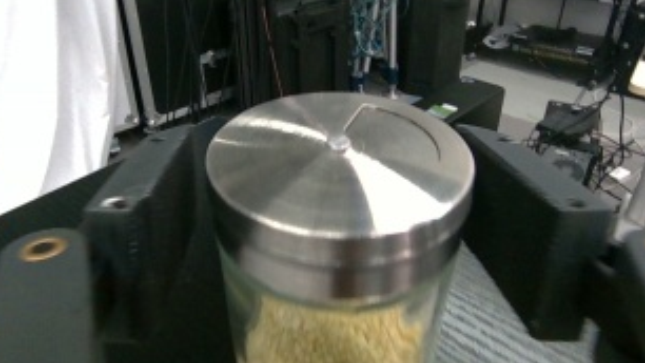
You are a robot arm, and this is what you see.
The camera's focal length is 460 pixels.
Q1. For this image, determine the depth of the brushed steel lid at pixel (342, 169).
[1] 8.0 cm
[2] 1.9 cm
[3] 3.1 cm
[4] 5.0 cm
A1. 1

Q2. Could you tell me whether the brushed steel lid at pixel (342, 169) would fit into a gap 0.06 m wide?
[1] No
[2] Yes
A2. 2

